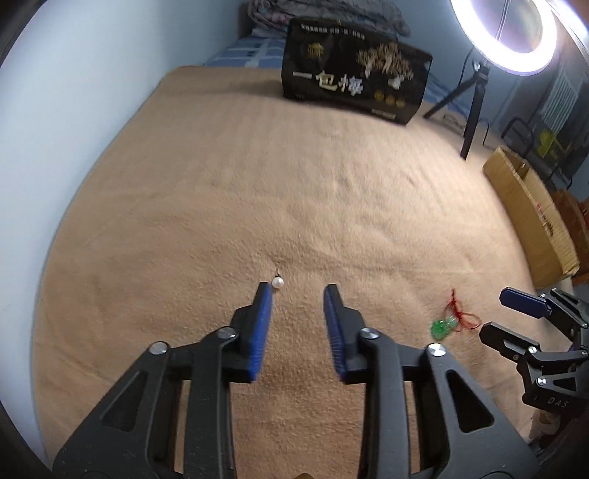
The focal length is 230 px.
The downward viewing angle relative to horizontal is 59°.
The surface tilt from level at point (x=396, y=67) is 82°.
